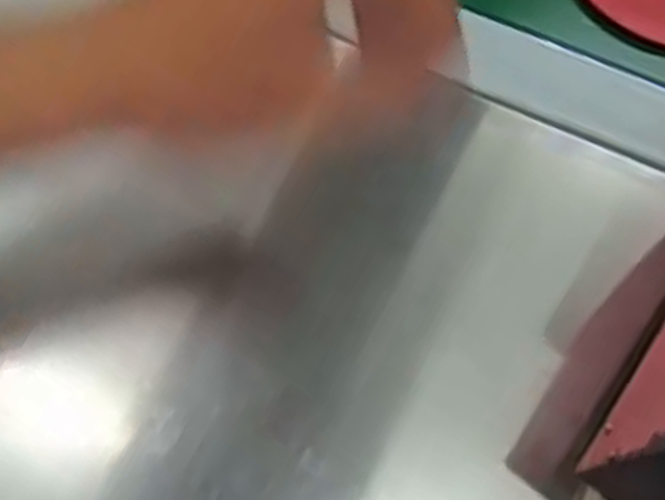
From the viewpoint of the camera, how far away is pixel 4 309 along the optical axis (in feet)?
1.559

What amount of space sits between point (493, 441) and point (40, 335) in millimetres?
276

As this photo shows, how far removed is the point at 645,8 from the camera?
50.6 centimetres

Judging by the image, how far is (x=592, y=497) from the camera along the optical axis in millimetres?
415

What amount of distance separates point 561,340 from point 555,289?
0.099 ft

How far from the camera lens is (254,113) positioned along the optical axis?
0.293 m

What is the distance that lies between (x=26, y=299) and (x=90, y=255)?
3.9 centimetres

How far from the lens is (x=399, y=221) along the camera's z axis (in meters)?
0.621

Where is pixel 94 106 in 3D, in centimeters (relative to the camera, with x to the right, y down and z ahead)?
(-7.5, -4.5, 30.3)

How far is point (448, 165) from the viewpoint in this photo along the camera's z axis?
61.0 centimetres

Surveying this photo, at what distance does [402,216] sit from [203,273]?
140 mm

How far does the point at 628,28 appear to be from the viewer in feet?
1.664

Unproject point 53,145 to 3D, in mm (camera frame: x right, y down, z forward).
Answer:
(-88, -33, 303)

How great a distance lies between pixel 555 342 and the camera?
61.1 cm

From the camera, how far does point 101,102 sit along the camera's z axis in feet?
0.993

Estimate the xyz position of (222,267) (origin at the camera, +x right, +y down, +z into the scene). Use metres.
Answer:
(-0.062, 0.010, 0.551)
